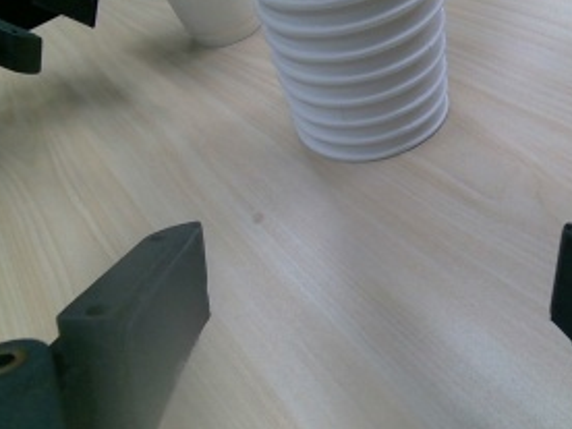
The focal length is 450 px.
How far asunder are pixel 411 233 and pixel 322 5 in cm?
9.9

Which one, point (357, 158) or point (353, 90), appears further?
point (357, 158)

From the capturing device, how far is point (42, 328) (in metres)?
0.220

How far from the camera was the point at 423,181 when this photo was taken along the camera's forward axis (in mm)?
209

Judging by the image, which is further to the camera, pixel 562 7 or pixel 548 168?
pixel 562 7

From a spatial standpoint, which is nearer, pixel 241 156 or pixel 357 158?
pixel 357 158

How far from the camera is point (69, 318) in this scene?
69 millimetres

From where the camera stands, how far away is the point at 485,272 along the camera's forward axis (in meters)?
0.170

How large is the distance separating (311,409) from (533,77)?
208 millimetres

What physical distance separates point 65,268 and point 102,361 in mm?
193

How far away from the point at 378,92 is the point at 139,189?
0.483 feet

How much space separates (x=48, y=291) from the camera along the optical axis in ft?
0.773

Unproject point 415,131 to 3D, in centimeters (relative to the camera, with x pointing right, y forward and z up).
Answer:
(6.5, 22.0, 4.1)

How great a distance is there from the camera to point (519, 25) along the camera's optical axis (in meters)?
0.268

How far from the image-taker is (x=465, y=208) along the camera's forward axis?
19.2 centimetres

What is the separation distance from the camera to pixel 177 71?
34.9 cm

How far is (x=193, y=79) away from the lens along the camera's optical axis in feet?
1.098

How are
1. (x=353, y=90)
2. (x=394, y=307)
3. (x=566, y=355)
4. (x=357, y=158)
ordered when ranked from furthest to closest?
(x=357, y=158)
(x=353, y=90)
(x=394, y=307)
(x=566, y=355)

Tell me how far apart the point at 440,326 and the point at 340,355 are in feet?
0.127

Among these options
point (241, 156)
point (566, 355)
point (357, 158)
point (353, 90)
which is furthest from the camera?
point (241, 156)

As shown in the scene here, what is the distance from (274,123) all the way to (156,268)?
20.0 centimetres

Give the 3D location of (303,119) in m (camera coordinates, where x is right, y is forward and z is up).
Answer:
(0.010, 0.232, 0.049)

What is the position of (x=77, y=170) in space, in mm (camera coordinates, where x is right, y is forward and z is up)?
(-129, 299, 27)
